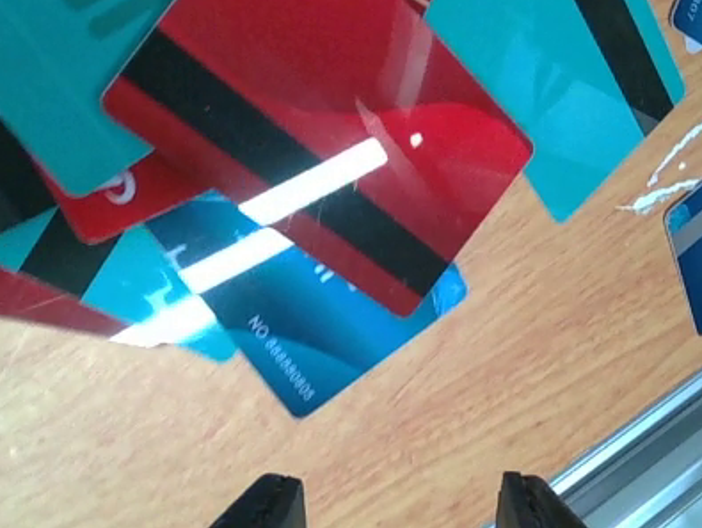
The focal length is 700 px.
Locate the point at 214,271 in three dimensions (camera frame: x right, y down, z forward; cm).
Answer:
(-2.8, 0.2, 14.8)

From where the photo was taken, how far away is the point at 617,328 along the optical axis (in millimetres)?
209

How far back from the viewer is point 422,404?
187mm

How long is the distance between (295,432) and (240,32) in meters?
0.095

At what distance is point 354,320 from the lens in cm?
16.6

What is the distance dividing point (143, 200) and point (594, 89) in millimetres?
114

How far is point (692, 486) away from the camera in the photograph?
254 millimetres

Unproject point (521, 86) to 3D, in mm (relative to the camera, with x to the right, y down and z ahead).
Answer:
(41, -42, 164)

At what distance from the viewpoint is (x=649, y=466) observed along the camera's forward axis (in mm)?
240

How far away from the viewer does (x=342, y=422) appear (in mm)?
178

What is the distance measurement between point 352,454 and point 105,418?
0.209 ft

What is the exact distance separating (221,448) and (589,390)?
0.377ft

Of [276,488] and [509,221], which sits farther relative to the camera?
[509,221]

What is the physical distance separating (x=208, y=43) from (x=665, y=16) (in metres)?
0.120

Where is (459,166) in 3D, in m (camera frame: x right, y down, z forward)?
(0.025, -0.023, 0.161)

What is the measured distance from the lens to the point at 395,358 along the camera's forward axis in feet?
0.585

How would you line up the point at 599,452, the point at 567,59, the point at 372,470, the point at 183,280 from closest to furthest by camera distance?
1. the point at 183,280
2. the point at 567,59
3. the point at 372,470
4. the point at 599,452

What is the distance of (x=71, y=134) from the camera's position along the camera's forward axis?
127 millimetres

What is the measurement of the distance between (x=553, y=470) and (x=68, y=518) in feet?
0.466

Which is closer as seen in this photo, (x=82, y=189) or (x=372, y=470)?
(x=82, y=189)

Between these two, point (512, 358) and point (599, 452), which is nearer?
point (512, 358)

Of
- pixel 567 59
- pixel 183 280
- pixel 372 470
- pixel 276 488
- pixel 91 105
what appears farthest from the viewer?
pixel 372 470

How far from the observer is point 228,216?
145 mm
